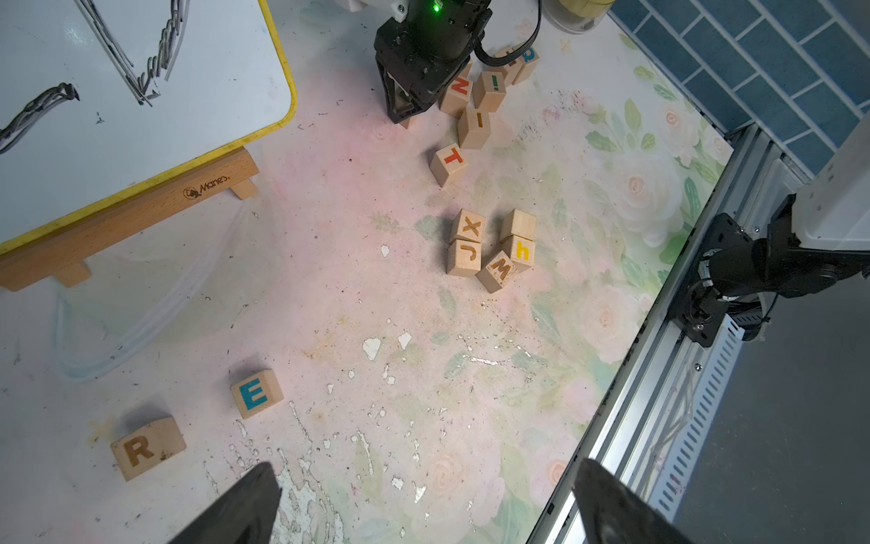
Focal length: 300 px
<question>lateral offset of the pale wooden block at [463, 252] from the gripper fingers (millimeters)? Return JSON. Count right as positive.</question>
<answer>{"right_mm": 41}</answer>
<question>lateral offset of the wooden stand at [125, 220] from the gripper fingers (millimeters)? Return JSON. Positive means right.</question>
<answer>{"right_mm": -232}</answer>
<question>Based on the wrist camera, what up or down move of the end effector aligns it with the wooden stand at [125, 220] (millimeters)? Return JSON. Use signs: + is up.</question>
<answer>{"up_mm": 28}</answer>
